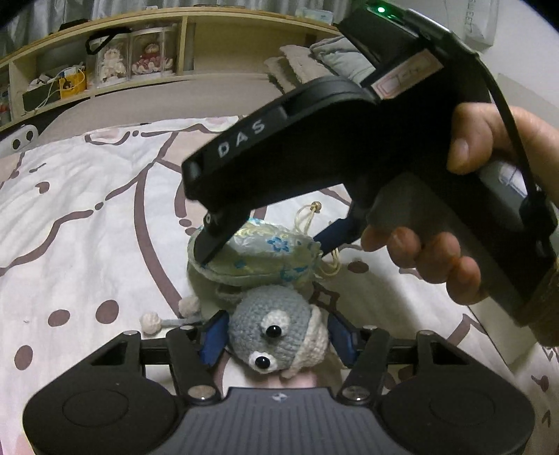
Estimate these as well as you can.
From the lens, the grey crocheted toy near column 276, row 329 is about 120 millimeters away.
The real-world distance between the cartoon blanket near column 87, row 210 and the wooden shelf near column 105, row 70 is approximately 893 millimeters.
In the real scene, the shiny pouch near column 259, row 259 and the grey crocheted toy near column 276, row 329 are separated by 48 millimeters, point to point.
